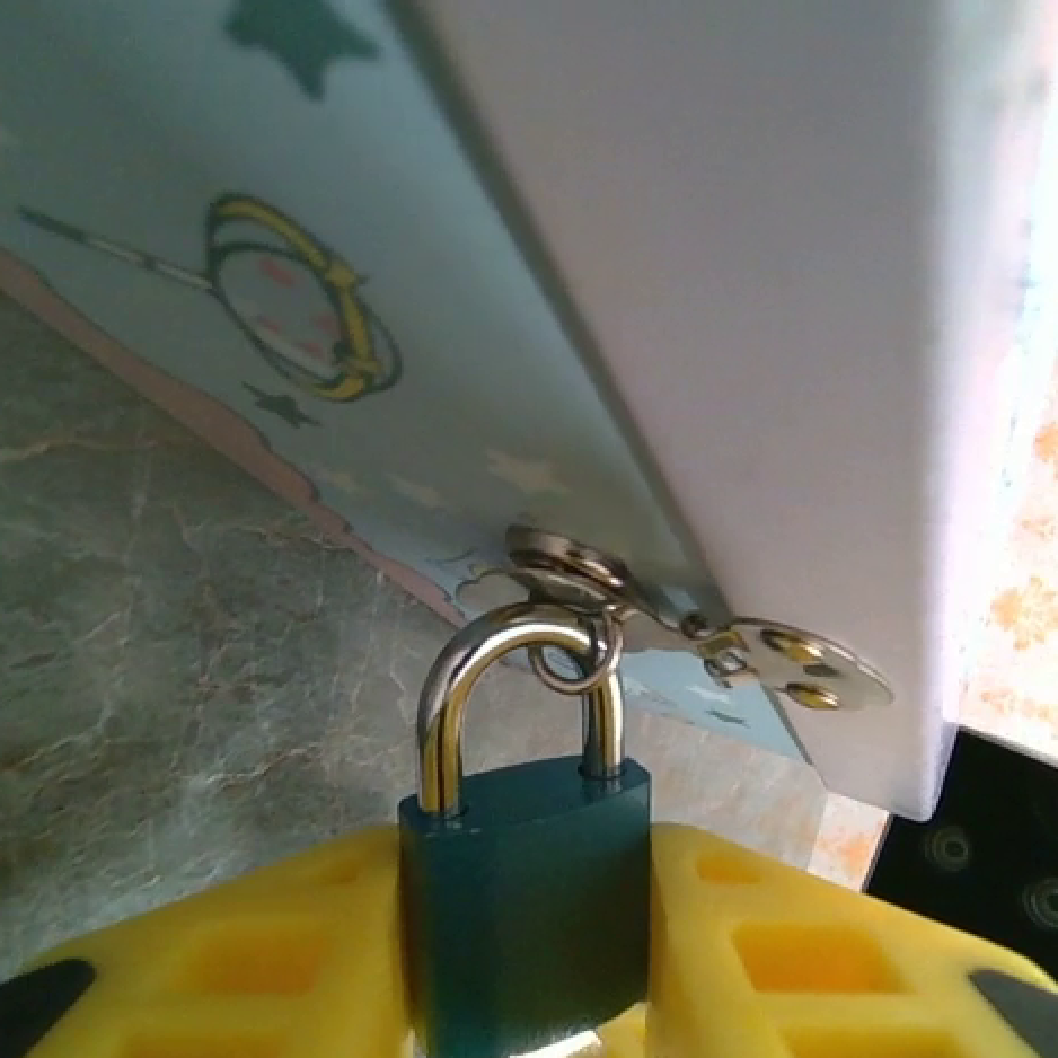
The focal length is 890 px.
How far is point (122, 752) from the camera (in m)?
0.10
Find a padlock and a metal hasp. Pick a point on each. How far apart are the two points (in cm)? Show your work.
Padlock: pixel (529, 856), depth: about 8.2 cm
Metal hasp: pixel (799, 664), depth: about 9.0 cm
Offset across the image: about 3.2 cm
Depth offset = 9.0 - 8.2 = 0.8 cm
Distance = sqrt(offset across the image^2 + depth offset^2) = sqrt(3.2^2 + 0.8^2) = 3.3 cm
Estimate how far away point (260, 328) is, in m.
0.07
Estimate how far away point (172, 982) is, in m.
0.07
